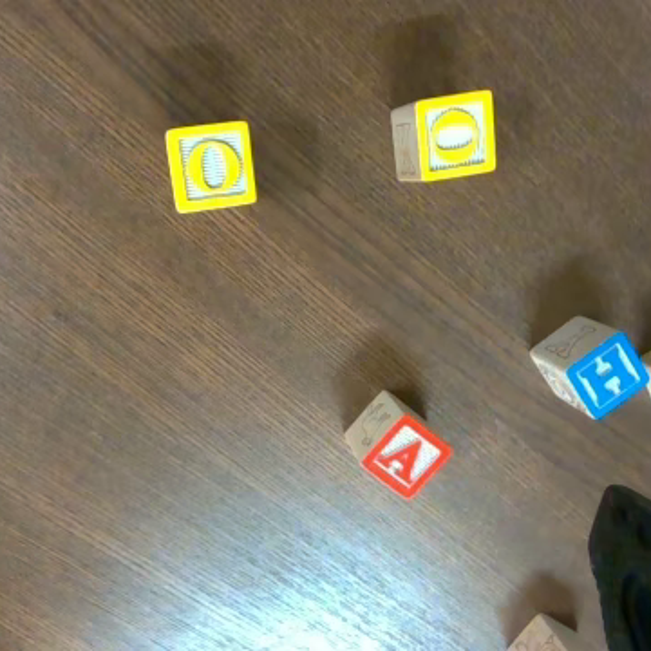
So if I just push forward from here, do I pass within 0.039 m of the block seen at (443, 125)?
Answer: no
am i left of the cube seen at (584, 358)
Answer: yes
Determine if the end effector, advanced 0.09 m along its pointing direction, would still be short of the block seen at (443, 125).
Answer: yes
Need depth of the cube seen at (584, 358) from the camera.
Answer: That's 0.250 m.
